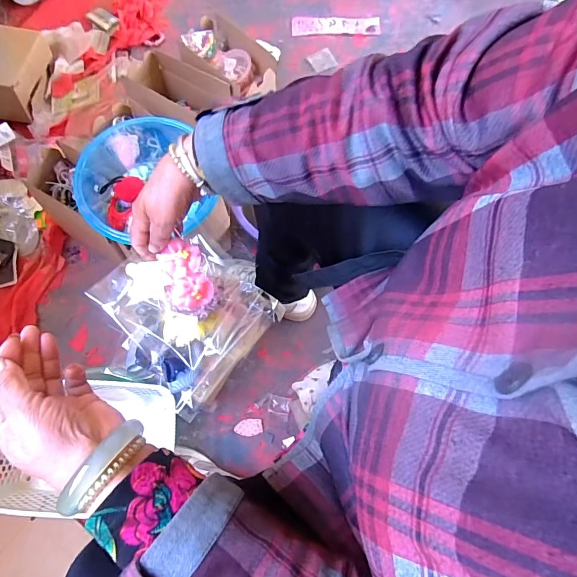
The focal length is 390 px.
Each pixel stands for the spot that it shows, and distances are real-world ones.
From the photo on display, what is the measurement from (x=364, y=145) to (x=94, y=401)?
296mm

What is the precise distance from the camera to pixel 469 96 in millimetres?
273

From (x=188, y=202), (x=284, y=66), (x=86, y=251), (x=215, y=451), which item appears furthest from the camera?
(x=284, y=66)

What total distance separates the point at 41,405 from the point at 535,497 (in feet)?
0.883

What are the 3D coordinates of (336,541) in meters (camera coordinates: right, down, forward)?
(0.039, 0.213, 0.314)

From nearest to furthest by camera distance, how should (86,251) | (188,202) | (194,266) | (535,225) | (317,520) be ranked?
(535,225), (317,520), (188,202), (194,266), (86,251)

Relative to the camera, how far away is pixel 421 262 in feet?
0.954

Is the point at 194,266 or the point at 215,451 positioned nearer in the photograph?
the point at 194,266

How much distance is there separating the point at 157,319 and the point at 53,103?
0.778 meters

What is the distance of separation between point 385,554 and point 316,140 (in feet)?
0.970

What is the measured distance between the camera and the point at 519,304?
0.670ft

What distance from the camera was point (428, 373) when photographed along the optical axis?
22.2cm

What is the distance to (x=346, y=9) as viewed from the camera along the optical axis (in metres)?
1.187

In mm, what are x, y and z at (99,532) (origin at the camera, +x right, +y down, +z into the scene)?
(-118, 153, 215)

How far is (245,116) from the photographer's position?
0.354 m

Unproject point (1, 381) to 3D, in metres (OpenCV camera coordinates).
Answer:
(-0.199, 0.065, 0.240)

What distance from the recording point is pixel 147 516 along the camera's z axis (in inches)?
8.61

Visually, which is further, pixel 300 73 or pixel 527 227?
pixel 300 73

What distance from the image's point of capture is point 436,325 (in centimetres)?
24.3

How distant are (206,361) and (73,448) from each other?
32.8 centimetres

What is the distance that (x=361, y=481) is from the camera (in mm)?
233

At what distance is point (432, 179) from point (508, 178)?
0.063 metres

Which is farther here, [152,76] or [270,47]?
[270,47]
